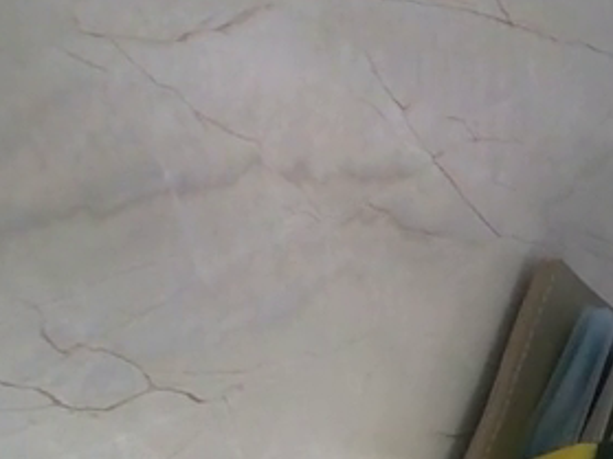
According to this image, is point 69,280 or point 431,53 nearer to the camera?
point 69,280

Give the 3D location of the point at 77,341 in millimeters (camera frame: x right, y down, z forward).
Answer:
(-40, 19, 147)

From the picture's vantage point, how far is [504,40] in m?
0.207

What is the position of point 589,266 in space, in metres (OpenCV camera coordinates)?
(0.076, 0.010, 0.237)

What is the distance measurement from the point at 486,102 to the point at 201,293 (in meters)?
0.086

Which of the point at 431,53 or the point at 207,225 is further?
the point at 431,53

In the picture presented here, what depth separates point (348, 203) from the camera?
0.598ft

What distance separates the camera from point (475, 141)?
20.4 cm

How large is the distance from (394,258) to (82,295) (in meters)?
0.073

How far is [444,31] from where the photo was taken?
0.637 feet

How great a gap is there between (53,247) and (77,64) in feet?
0.101

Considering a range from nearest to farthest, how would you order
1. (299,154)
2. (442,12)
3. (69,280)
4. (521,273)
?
(69,280) < (299,154) < (442,12) < (521,273)

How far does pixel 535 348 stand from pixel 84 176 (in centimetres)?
12.4

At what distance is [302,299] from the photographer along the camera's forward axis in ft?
0.581

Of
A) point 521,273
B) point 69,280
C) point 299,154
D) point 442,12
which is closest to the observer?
point 69,280

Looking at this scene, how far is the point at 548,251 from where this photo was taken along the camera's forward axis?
226 millimetres

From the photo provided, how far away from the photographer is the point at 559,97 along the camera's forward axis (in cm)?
22.2

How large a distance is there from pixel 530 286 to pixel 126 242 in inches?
4.47

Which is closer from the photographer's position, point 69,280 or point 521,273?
point 69,280

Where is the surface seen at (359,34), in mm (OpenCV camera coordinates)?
(11, -40, 179)

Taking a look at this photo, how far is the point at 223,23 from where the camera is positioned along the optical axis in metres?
0.159

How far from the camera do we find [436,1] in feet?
0.629

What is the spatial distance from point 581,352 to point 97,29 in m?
0.149
